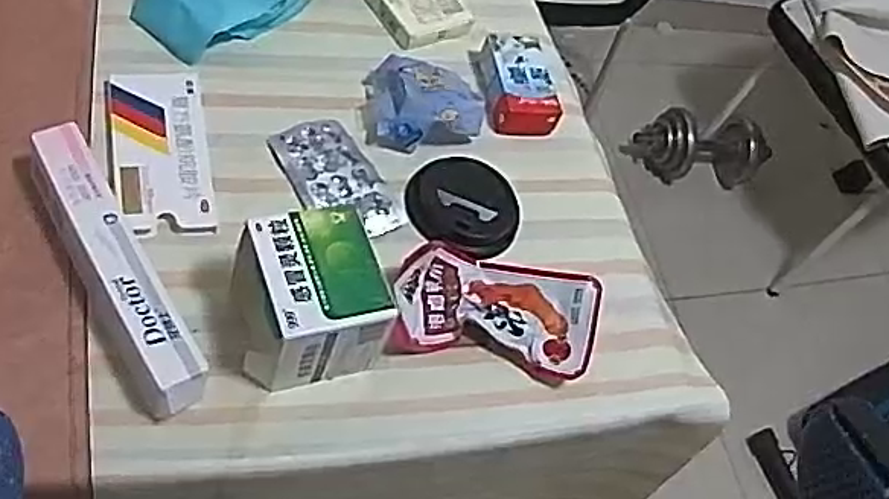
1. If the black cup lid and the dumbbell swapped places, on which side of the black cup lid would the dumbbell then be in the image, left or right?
left
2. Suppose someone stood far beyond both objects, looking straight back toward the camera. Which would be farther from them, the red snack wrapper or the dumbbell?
the red snack wrapper
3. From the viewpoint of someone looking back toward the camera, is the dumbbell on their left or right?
left
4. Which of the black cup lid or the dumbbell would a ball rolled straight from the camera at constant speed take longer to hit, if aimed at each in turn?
the dumbbell
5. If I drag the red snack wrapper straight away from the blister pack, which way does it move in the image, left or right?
right
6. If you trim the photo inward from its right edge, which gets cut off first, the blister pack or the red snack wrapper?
the red snack wrapper
